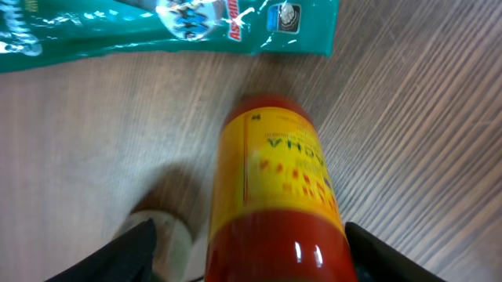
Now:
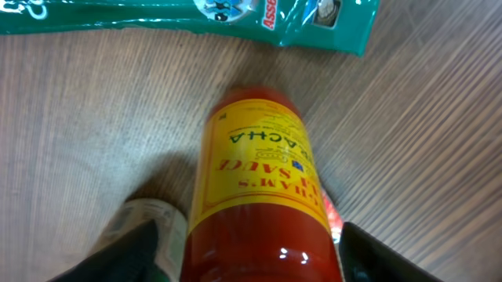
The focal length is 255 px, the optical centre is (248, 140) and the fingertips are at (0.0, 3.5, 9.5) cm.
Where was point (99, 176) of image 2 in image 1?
[103, 193]
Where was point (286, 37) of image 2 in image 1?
[255, 46]
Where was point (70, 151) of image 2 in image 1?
[75, 172]
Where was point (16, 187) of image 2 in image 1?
[30, 208]
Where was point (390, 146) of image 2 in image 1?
[379, 140]
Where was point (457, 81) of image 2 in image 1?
[438, 69]
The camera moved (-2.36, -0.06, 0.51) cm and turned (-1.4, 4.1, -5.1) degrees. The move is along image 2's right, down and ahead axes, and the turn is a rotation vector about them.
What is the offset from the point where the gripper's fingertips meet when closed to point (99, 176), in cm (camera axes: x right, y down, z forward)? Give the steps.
In image 1: (103, 193)
Lens distortion: small
Without the rotation = (103, 193) rotated by (1.4, -4.1, 5.1) degrees = (74, 174)
Disparity in x = 74 - 99 = -25 px
Pixels from centre = 74 - 248 = -174 px
Depth = (focal length * move right - pixels from centre * move ahead) / disparity = (255 * (-2.36) - (-174) * 0.51) / (-25) = (-601.8 - (-88.74)) / (-25) = -513.06 / (-25) = 20.5 cm
Right of the camera = (x - centre x) * depth / focal length = (99 - 248) * 20.5 / 255 = -12.0 cm
Down from the camera = (y - centre y) * depth / focal length = (176 - 140) * 20.5 / 255 = 2.9 cm
Offset = (right, down, depth) - fingertips = (-12.0, 2.9, 20.5) - (0.0, 3.5, 9.5) = (-12.0, -0.6, 11.0) cm
Is that point where the fingertips would close? no
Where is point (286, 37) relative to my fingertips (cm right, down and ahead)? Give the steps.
In image 1: (255, 46)
Lens distortion: small
Without the rotation = (255, 46) rotated by (1.4, -4.1, 5.1) degrees = (245, 39)
Disparity in x = 245 - 286 = -41 px
Pixels from centre = 245 - 248 = -3 px
Depth = (focal length * move right - pixels from centre * move ahead) / disparity = (255 * (-2.36) - (-3) * 0.51) / (-41) = (-601.8 - (-1.53)) / (-41) = -600.27 / (-41) = 14.6 cm
Right of the camera = (x - centre x) * depth / focal length = (286 - 248) * 14.6 / 255 = 2.2 cm
Down from the camera = (y - centre y) * depth / focal length = (37 - 140) * 14.6 / 255 = -5.9 cm
Offset = (right, down, depth) - fingertips = (2.2, -5.9, 14.6) - (0.0, 3.5, 9.5) = (2.2, -9.4, 5.1) cm
Is that point where the fingertips would close? no
